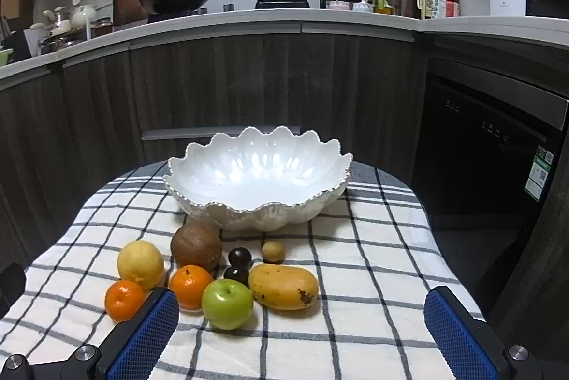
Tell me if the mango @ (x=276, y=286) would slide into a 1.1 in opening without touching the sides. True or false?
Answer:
False.
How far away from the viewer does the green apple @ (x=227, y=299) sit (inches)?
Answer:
The depth is 9.7 in.
